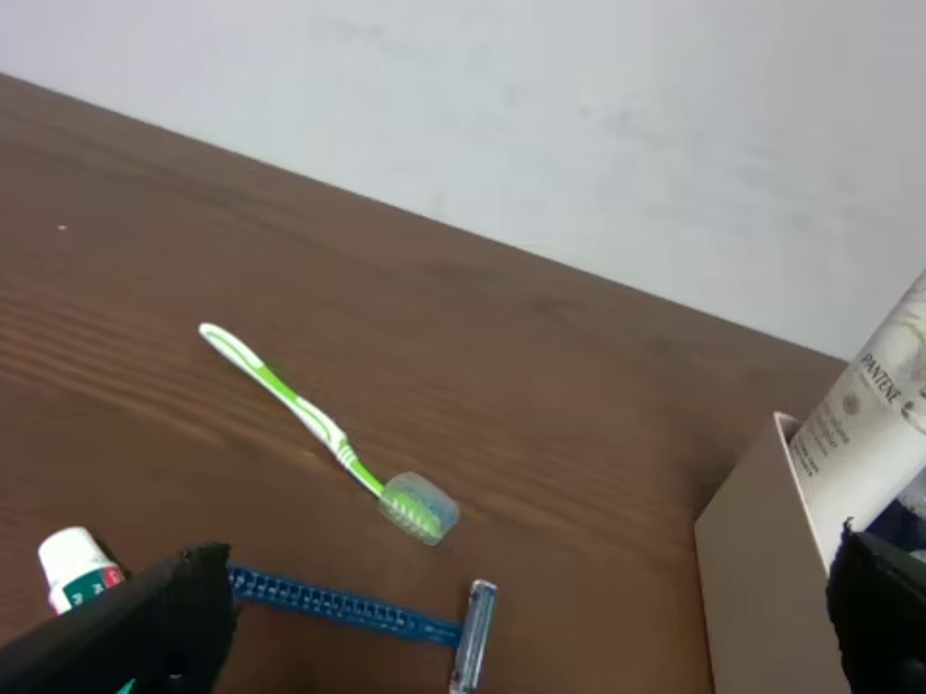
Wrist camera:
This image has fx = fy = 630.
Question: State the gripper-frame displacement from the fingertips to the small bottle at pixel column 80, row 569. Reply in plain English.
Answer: My fingers reach the small bottle at pixel column 80, row 569 once I move 15.3 centimetres left, 9.3 centimetres down and 8.9 centimetres forward.

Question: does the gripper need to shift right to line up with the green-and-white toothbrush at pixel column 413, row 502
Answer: no

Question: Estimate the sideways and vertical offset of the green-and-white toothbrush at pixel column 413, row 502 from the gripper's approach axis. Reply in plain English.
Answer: The alignment correction needed for the green-and-white toothbrush at pixel column 413, row 502 in the gripper's frame is 5.0 centimetres left and 12.4 centimetres down.

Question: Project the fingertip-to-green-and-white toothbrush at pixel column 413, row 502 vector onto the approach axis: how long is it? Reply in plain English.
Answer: The forward offset of the green-and-white toothbrush at pixel column 413, row 502 from the gripper's fingertips along the tool axis is 16.4 centimetres.

